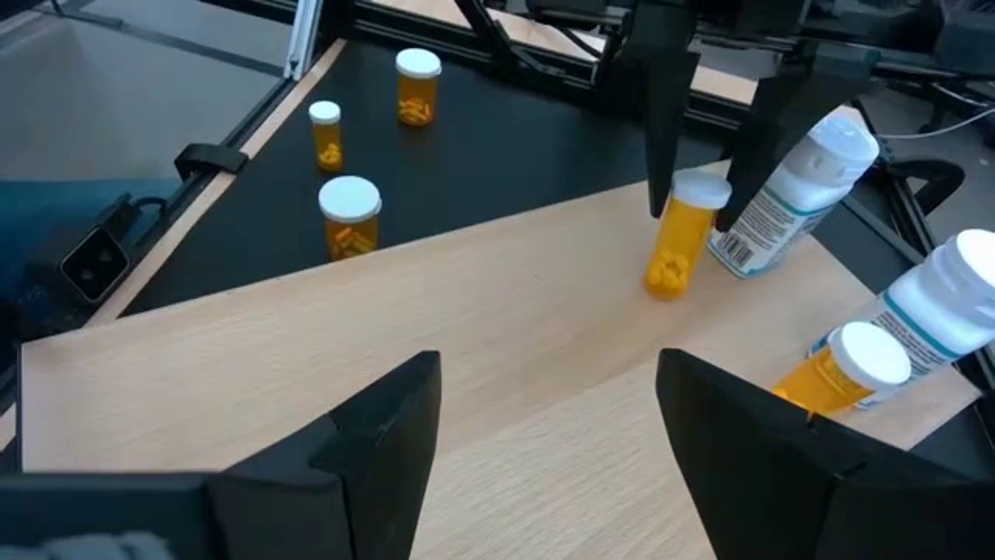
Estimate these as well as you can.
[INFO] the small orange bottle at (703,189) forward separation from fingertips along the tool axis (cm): 13
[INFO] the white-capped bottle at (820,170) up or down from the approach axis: up
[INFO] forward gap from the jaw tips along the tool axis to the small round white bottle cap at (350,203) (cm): 28
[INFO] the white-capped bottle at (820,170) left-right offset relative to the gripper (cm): right: 14
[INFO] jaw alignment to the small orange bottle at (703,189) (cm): right: 8, up: 2
